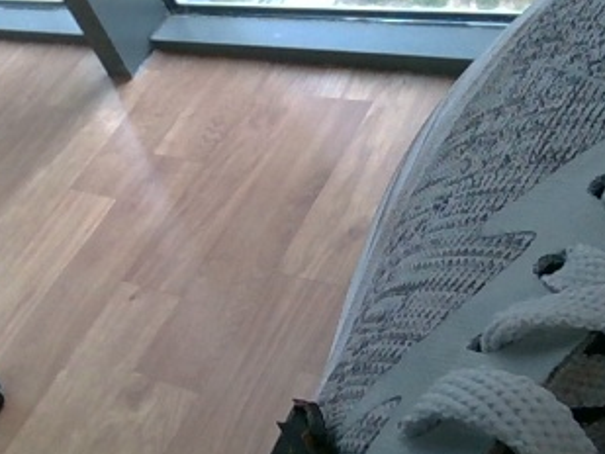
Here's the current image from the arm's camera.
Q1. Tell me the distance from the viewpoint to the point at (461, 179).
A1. about 11.5 centimeters

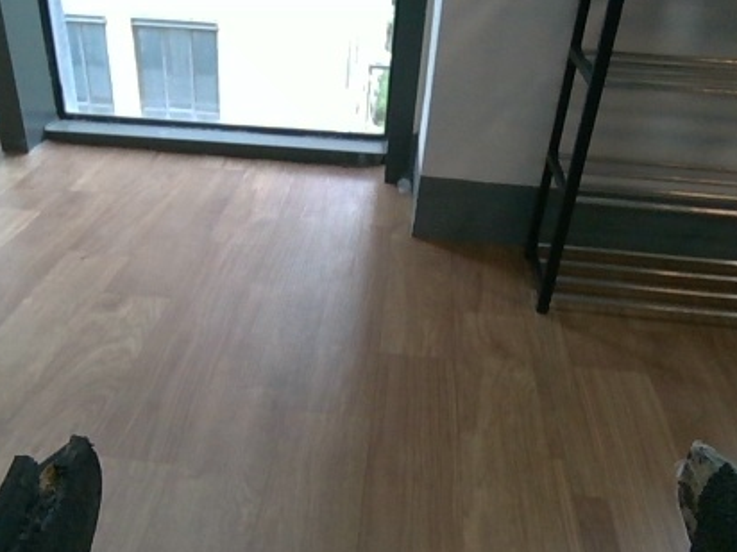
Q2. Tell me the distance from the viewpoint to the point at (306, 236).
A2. about 127.5 centimeters

